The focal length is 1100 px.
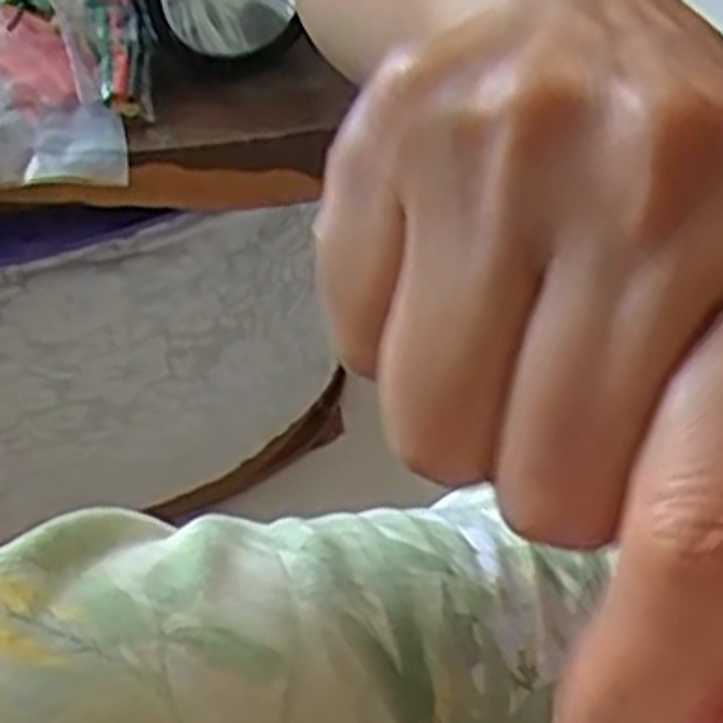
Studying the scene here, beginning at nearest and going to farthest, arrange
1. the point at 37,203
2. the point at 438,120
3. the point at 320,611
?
1. the point at 438,120
2. the point at 320,611
3. the point at 37,203

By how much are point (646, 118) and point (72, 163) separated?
0.47m

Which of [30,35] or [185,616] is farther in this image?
[30,35]

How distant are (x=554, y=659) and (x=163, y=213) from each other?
15.02 inches

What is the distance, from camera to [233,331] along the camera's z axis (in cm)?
70.5

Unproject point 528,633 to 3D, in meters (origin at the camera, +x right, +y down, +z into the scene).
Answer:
(0.048, 0.078, 0.320)

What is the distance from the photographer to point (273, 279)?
709 mm

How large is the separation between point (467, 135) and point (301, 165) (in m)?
0.47

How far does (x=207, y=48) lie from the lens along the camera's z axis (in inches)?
24.36

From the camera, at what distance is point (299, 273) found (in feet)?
2.38

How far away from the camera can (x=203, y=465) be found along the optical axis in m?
0.76

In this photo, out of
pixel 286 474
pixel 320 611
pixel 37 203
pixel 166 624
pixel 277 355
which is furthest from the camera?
pixel 286 474

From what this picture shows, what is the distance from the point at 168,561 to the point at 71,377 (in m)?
0.42

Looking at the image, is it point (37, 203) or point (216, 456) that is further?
point (216, 456)

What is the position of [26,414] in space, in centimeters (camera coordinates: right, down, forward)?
(-20.3, 3.2, 66.2)

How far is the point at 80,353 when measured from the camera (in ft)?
2.13

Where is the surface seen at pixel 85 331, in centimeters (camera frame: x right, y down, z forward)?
(-16.3, -1.8, 64.5)

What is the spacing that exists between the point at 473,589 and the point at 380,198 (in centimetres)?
19.1

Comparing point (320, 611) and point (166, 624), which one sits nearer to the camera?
point (166, 624)

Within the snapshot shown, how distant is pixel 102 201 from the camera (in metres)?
0.58

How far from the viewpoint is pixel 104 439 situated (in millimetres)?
691

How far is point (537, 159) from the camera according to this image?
0.13m

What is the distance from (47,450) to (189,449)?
9.6 centimetres
